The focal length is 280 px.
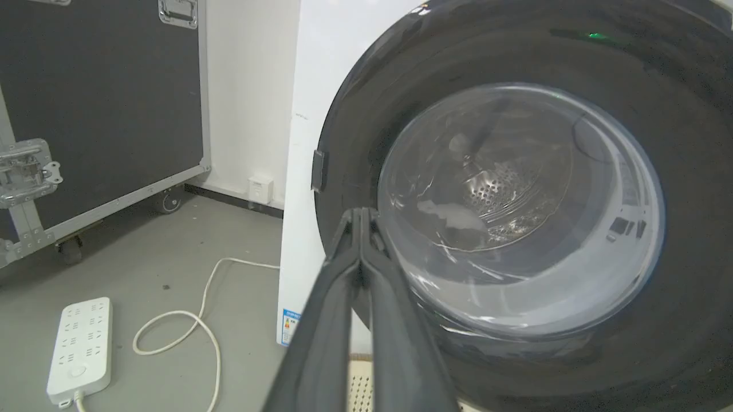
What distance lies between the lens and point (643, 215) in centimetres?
37.6

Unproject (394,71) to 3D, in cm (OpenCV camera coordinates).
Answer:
(3.7, -16.2, 35.1)

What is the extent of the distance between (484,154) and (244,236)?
0.920 meters

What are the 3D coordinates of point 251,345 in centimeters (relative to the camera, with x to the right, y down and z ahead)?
(-27.1, 34.5, 65.2)

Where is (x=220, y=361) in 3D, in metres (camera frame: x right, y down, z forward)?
(-0.322, 0.359, 0.607)

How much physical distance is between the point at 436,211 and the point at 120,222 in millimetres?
1153

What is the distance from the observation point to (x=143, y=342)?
616 mm

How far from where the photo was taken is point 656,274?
34.2cm

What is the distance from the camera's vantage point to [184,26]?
85.1 centimetres

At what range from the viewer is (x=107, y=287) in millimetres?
733

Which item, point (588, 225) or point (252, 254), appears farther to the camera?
point (252, 254)

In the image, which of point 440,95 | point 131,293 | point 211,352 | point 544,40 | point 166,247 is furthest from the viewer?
point 166,247

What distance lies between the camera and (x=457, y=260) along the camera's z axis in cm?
48.4

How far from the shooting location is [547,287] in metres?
0.450

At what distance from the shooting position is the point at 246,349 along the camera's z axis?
64.1 cm

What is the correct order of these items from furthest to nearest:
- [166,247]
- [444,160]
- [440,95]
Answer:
[166,247], [444,160], [440,95]

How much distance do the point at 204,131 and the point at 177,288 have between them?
614 millimetres

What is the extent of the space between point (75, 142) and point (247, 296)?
58.0 centimetres

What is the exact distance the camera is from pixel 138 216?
1.052 metres

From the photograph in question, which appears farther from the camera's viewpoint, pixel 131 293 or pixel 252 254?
pixel 252 254

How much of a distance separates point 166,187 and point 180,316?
508 mm

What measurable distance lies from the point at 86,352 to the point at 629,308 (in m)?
0.965

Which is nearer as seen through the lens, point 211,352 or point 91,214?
point 211,352
